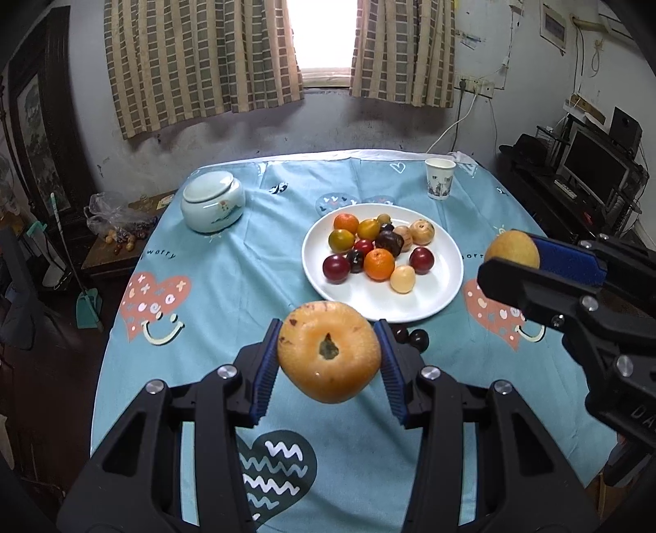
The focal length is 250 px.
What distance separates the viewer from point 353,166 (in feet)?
1.99

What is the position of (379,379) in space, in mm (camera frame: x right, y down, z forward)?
(62, 144, 276)

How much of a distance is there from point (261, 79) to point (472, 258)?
93.3cm

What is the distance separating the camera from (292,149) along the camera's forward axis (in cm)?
109.7

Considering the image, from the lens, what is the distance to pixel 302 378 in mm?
91

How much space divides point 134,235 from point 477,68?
1.76 m

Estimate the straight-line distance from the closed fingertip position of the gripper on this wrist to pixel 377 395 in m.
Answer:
0.19

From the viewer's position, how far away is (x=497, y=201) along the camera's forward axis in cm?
50.8

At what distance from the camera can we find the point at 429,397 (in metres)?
0.07

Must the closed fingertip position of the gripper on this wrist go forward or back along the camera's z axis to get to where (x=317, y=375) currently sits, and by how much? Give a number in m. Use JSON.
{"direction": "back", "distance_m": 0.041}

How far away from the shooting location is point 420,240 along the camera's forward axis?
0.41 m

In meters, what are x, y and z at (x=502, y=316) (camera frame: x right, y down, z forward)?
(0.276, 0.089, 0.321)

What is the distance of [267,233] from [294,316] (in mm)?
370

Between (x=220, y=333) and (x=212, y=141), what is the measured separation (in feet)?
3.36

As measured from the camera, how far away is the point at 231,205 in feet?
1.44

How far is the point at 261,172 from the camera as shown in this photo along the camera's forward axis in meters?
0.61

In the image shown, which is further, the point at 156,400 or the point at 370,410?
the point at 370,410

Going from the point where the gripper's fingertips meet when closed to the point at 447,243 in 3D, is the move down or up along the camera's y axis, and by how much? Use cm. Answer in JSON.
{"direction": "up", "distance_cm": 6.3}

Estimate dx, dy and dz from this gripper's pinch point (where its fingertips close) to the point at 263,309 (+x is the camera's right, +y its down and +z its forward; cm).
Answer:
(-9.0, 3.6, 21.3)

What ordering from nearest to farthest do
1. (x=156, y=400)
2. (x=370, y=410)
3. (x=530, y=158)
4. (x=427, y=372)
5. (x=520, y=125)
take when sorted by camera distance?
1. (x=156, y=400)
2. (x=427, y=372)
3. (x=370, y=410)
4. (x=530, y=158)
5. (x=520, y=125)

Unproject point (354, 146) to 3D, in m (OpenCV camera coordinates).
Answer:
(0.127, -0.542, 1.119)

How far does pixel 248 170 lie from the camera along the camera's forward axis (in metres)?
0.62

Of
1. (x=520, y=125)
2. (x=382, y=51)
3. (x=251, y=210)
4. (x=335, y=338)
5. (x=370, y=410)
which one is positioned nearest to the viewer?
(x=335, y=338)

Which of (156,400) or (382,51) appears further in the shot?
(382,51)

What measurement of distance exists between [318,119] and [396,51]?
468mm

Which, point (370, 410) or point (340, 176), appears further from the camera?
point (340, 176)

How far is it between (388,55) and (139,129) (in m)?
1.12
